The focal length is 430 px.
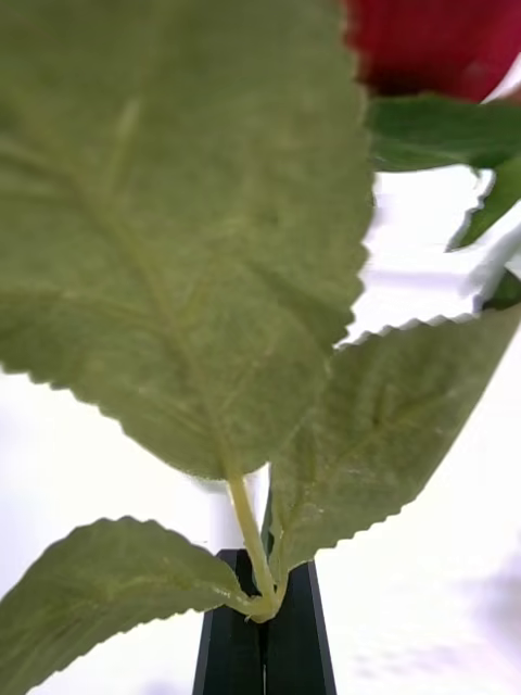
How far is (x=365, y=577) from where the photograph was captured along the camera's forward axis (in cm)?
36.2

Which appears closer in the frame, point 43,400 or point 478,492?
point 43,400

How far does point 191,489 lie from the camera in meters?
0.327

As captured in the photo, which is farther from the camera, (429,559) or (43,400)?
(429,559)

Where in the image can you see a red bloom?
(435, 43)

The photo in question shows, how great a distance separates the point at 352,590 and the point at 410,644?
85mm

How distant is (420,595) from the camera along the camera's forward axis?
0.374 metres

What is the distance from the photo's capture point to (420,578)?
371mm

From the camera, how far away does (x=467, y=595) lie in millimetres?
383

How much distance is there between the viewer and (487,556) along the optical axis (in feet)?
1.239

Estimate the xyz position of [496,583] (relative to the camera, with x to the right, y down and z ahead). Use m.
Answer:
(0.220, 0.214, 0.385)

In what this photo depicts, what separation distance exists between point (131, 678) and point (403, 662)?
24.4cm

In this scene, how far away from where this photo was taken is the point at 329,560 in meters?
0.353

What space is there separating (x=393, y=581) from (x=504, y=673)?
16.9 centimetres

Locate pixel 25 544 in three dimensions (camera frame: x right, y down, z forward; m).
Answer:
(-0.170, 0.145, 0.314)

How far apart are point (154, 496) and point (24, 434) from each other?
104 mm

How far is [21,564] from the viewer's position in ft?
1.038

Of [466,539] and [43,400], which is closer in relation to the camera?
[43,400]
